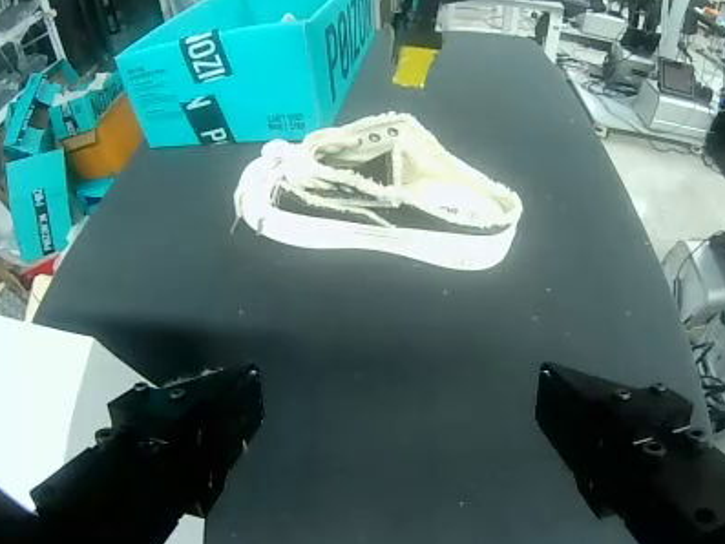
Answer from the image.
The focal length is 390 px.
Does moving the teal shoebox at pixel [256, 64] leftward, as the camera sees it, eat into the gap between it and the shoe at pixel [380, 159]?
no
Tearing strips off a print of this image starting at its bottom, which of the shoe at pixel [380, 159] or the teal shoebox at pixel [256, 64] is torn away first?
the shoe
